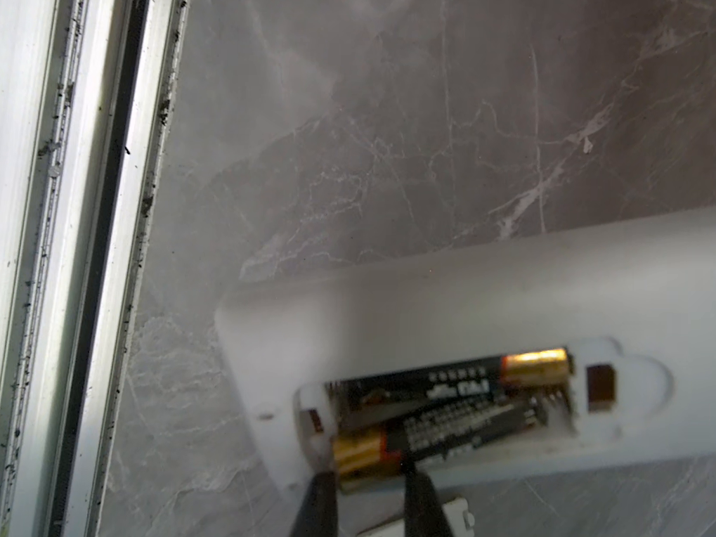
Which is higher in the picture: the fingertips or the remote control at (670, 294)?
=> the remote control at (670, 294)
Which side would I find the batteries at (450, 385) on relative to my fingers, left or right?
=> right
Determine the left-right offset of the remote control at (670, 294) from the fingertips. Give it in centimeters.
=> right: 5.0 cm
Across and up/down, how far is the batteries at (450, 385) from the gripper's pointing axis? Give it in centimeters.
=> right: 1.5 cm, up: 2.2 cm
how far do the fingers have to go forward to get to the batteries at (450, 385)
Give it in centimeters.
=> approx. 0.6 cm
